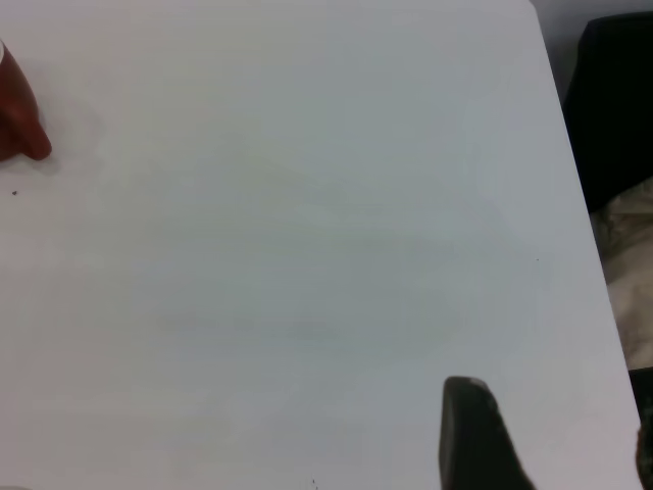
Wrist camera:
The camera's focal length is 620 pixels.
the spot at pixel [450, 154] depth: 595 millimetres
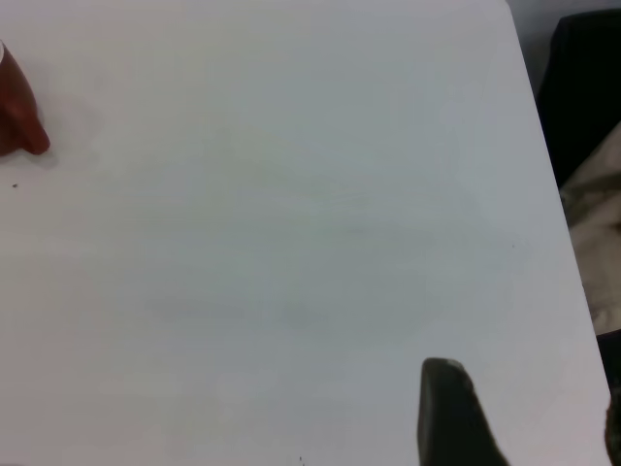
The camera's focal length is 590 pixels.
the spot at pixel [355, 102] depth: 617 millimetres
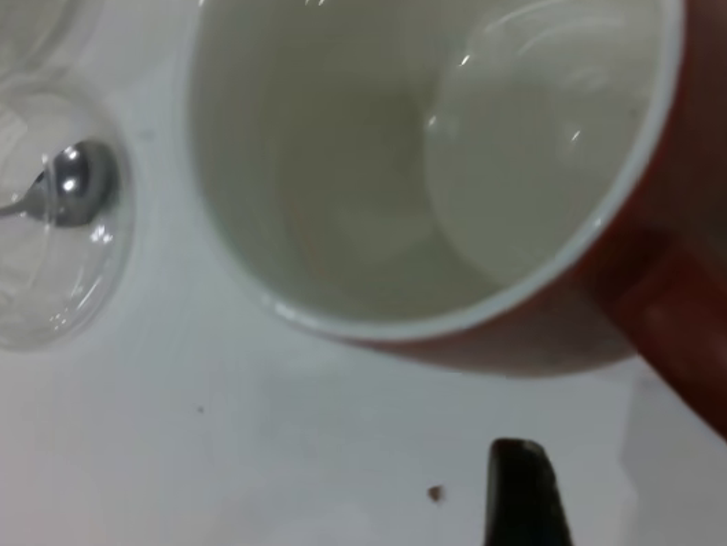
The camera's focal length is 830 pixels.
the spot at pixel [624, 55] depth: 170 millimetres
